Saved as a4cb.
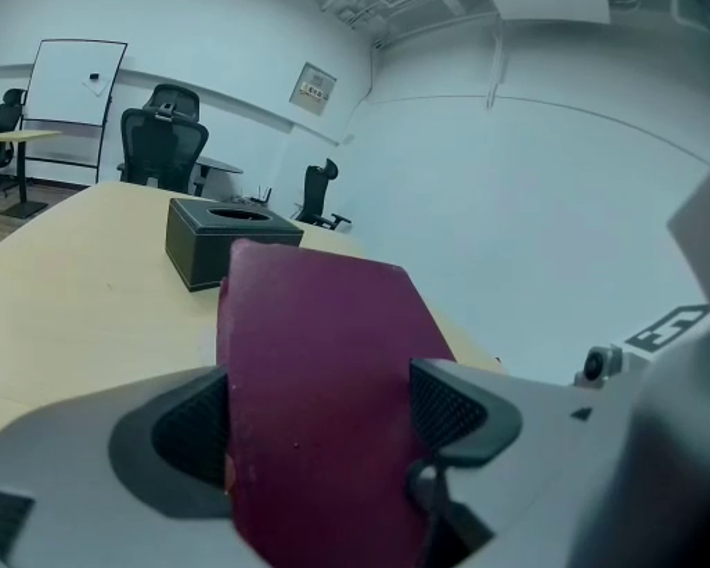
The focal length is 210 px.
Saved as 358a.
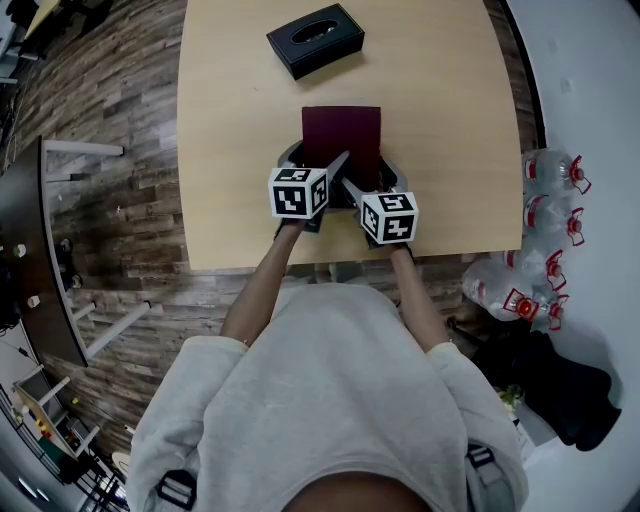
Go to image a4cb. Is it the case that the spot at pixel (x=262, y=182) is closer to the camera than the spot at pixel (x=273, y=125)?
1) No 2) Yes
1)
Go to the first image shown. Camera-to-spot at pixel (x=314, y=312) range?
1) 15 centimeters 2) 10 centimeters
2)
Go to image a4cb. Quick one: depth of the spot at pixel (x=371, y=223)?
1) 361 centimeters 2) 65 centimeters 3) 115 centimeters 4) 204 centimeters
4)
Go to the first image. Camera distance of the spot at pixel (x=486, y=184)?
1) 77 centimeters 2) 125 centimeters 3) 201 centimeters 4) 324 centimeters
2)
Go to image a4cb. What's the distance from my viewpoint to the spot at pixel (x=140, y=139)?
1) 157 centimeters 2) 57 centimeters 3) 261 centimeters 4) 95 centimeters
2)
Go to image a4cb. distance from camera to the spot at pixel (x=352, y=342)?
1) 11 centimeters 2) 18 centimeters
1)
